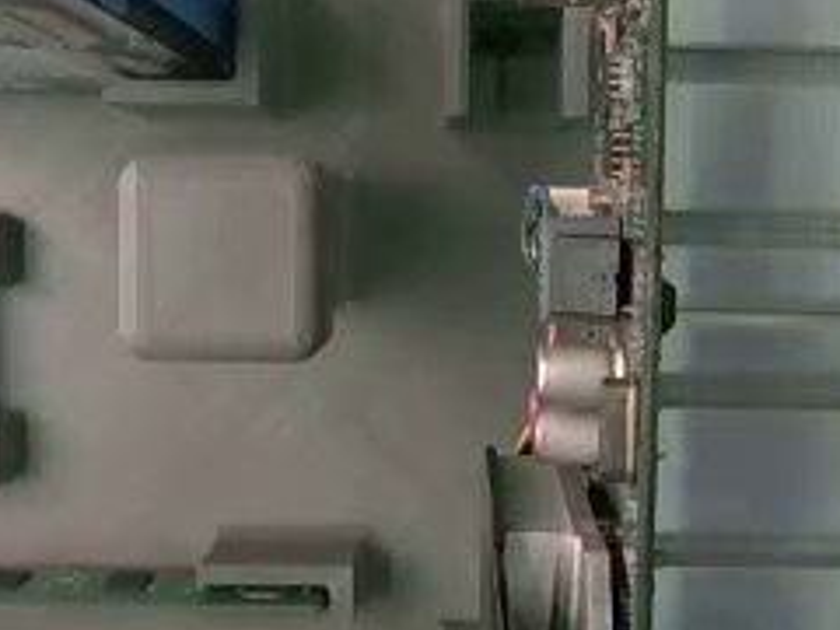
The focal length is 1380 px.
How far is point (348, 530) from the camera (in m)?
0.337
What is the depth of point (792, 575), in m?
0.344
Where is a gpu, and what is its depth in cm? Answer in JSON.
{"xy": [607, 313], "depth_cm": 14.4}
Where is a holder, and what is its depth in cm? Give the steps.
Position in the image: (218, 257)
Opposite edges: (120, 259), (327, 259)
Span in the image = 327 - 120 = 207 px
Real span ≈ 2.9 cm
Distance = focal length · real span / span in the image = 1380 · 2.9 / 207 = 19.3 cm
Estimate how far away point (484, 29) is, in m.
0.298
